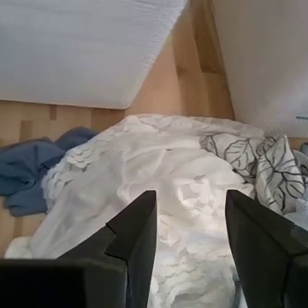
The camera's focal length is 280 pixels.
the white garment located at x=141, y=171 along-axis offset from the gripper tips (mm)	195
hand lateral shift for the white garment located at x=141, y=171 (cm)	left by 3.3
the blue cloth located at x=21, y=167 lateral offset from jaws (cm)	left by 17.0
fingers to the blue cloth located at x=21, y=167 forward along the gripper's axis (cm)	19.4
